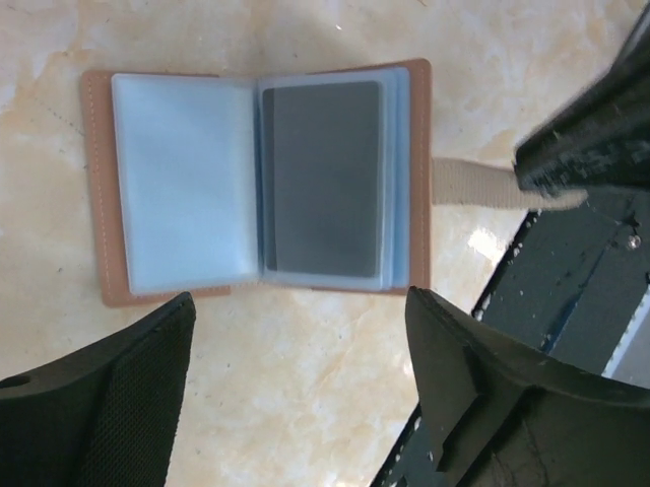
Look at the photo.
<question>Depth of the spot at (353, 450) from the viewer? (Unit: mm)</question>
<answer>260</answer>
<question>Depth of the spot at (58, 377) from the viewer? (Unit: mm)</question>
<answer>73</answer>
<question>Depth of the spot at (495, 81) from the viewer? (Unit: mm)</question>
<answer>257</answer>
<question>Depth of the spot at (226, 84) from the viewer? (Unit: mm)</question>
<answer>206</answer>
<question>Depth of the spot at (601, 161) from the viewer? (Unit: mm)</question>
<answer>140</answer>
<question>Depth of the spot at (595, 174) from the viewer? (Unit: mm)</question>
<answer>146</answer>
